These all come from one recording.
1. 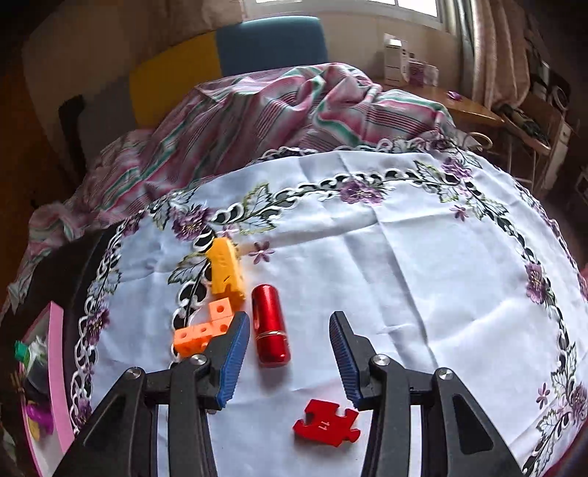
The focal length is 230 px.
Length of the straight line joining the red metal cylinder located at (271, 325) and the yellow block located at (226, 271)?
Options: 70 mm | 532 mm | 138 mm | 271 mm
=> 70 mm
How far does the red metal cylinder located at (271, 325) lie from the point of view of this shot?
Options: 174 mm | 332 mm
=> 174 mm
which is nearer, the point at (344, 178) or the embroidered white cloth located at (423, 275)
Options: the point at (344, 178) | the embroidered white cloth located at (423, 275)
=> the embroidered white cloth located at (423, 275)
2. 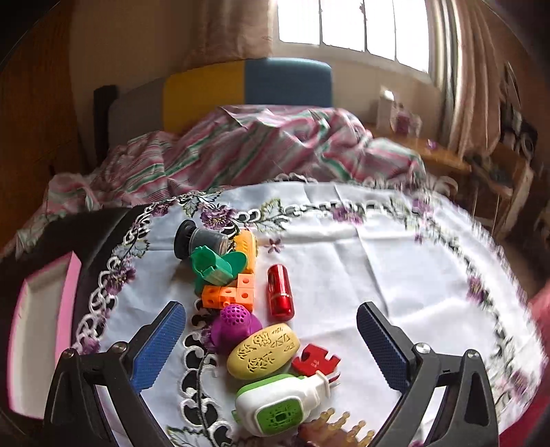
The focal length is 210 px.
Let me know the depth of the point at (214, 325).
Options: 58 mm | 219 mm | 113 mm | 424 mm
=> 219 mm
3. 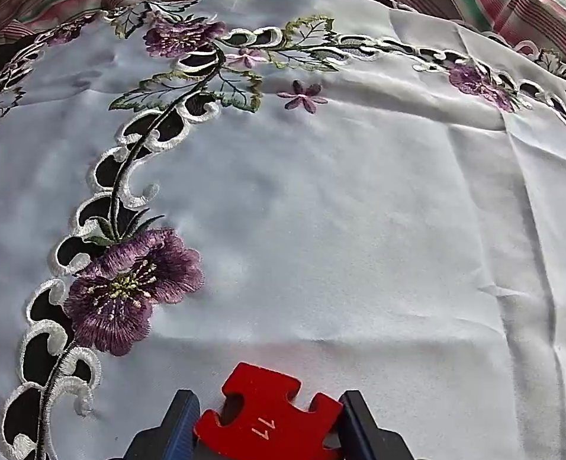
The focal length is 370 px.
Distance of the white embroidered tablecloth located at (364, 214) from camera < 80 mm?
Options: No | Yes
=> No
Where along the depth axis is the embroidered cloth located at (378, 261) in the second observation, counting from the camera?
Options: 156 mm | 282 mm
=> 282 mm
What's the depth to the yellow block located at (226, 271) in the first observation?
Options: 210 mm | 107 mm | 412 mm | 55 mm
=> 210 mm
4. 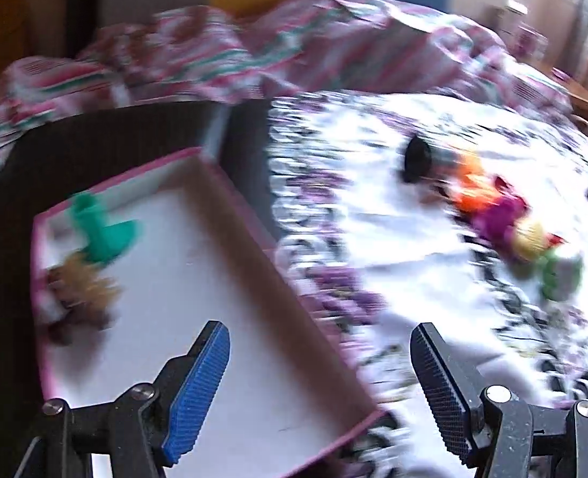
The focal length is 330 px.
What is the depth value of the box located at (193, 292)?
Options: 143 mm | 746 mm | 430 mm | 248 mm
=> 248 mm
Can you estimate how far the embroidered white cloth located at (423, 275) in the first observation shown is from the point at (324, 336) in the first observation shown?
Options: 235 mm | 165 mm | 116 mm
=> 116 mm
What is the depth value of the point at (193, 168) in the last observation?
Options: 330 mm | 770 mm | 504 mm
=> 330 mm
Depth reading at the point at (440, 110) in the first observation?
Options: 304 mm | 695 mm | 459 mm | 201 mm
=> 304 mm
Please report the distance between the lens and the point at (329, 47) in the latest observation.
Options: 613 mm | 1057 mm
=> 613 mm
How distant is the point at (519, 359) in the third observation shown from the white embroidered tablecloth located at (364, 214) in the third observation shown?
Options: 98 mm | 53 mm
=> 98 mm
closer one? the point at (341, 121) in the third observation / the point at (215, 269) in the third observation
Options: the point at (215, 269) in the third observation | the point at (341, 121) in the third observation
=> the point at (215, 269) in the third observation
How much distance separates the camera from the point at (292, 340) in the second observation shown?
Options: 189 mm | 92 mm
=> 189 mm
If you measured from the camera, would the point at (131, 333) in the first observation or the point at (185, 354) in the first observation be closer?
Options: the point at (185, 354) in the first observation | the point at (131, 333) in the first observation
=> the point at (185, 354) in the first observation
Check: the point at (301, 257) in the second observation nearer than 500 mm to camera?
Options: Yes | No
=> Yes
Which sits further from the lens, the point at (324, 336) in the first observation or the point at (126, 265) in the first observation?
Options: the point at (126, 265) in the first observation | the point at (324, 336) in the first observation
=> the point at (126, 265) in the first observation
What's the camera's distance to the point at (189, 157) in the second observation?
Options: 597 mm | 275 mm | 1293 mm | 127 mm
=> 597 mm
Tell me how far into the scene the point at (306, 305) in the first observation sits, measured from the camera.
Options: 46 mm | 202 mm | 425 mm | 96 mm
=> 202 mm
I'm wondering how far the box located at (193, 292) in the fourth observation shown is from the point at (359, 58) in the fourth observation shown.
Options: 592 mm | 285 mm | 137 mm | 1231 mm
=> 592 mm
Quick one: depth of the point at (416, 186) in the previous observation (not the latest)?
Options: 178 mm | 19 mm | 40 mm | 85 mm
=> 178 mm
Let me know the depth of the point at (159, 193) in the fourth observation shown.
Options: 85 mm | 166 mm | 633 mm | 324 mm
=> 324 mm
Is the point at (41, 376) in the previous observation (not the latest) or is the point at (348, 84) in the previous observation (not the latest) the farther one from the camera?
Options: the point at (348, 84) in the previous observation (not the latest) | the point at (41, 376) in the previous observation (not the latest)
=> the point at (348, 84) in the previous observation (not the latest)
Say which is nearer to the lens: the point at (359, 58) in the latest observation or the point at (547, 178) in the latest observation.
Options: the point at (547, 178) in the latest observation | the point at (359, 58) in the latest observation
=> the point at (547, 178) in the latest observation
